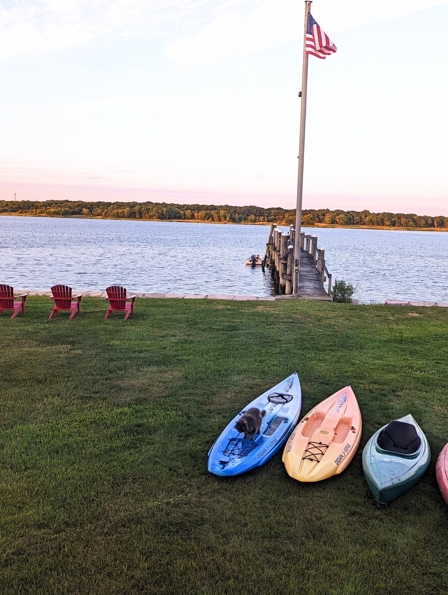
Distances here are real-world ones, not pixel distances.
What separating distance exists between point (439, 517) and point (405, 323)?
8033mm

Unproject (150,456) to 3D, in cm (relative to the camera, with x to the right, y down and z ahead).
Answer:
(-84, 182, 576)

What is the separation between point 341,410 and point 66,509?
139 inches

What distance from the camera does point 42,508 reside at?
4.83m

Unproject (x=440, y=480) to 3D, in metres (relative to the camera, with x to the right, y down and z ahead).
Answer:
(2.25, 1.89, 5.12)

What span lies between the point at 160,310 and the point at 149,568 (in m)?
9.51

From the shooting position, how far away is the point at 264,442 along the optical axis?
19.4ft

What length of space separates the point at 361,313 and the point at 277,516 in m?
9.48

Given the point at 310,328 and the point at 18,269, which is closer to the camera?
the point at 310,328

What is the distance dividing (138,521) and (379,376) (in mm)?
5116

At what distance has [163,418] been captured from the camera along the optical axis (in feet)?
22.0

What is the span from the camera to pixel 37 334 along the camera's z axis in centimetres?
1093

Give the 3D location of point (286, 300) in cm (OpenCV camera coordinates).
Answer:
(202, 9, 1548)

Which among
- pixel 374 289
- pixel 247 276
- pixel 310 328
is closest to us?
pixel 310 328

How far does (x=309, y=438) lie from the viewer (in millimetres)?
5934

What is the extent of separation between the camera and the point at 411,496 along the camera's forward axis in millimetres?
5156

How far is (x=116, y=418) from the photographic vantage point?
6.68m

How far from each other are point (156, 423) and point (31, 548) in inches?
93.6

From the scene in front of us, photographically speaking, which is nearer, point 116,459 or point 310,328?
point 116,459

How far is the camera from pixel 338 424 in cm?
620

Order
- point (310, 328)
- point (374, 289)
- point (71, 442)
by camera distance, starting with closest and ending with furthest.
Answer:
point (71, 442) < point (310, 328) < point (374, 289)

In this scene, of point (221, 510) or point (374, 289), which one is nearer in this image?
point (221, 510)

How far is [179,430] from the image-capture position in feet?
21.0
